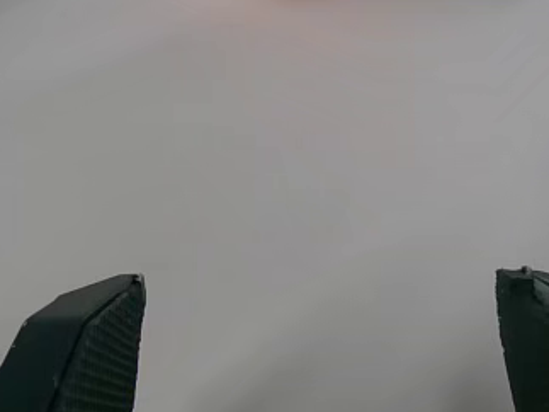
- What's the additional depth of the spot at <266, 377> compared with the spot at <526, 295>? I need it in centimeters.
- 6 cm, approximately.
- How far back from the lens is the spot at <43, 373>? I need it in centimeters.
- Approximately 7 cm.
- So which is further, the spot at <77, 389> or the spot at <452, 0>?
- That would be the spot at <452, 0>.
